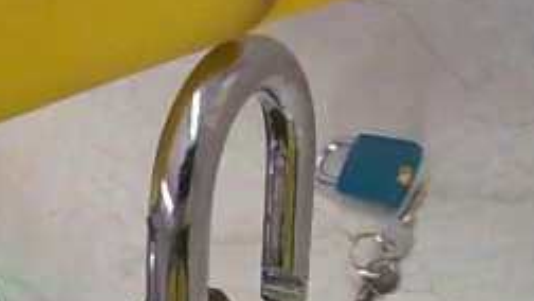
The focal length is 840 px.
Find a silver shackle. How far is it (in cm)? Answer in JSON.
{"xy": [246, 66], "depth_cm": 7.8}
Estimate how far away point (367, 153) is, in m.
0.304
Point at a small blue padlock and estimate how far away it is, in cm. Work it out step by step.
Pixel: (378, 172)
Endpoints: (358, 197), (377, 137)
Span in the image = sqrt((377 - 358)^2 + (197 - 137)^2) = 63 px
Actual span: about 2.4 cm
Distance = focal length * actual span / span in the image = 840 * 2.4 / 63 = 32.0 cm
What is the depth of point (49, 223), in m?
0.452
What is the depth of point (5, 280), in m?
0.460
